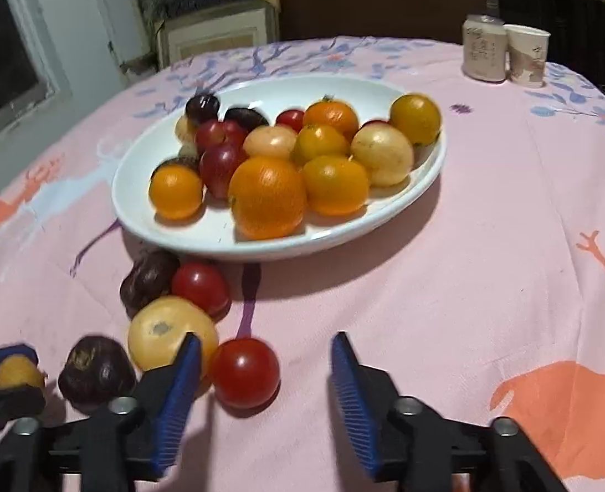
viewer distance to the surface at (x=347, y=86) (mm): 311
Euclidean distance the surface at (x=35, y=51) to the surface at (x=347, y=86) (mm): 1447
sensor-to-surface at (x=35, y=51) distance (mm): 915
